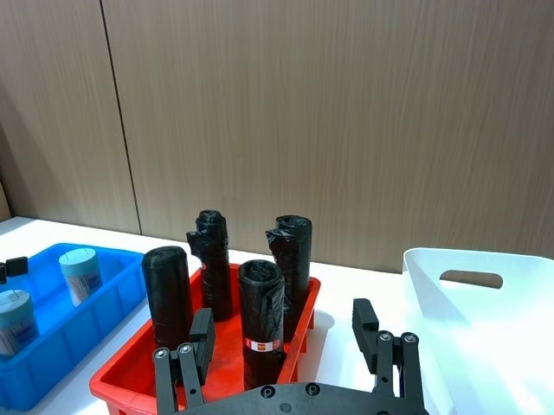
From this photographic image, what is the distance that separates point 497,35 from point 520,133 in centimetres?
13.8

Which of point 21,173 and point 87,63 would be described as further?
point 21,173

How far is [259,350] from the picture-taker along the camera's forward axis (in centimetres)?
32.2

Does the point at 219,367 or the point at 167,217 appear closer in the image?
the point at 219,367

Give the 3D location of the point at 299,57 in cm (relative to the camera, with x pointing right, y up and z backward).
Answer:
(3.8, 23.6, -53.2)

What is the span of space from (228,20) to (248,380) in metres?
0.522

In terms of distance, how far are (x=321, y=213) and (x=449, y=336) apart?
0.900 feet

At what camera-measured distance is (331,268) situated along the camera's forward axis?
2.073 feet

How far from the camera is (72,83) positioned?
2.227ft

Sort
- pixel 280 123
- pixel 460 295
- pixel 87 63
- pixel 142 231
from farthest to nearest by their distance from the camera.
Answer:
pixel 142 231 > pixel 87 63 > pixel 280 123 > pixel 460 295

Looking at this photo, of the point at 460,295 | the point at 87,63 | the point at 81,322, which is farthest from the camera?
the point at 87,63

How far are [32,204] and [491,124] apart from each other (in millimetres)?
985

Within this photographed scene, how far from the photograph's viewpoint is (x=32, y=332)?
1.368ft

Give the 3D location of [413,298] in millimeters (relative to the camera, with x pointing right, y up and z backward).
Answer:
(149, -98, -367)

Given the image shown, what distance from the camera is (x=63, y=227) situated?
0.802 m

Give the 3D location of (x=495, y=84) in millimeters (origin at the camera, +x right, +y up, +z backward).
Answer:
(302, 170, -463)

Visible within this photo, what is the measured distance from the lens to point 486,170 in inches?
19.86

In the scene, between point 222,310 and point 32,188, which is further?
point 32,188

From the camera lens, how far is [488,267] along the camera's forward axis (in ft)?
1.439

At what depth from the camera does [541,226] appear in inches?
19.99

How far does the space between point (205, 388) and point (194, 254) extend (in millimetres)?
163

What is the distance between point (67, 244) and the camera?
1.863 ft

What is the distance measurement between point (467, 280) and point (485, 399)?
0.240 m
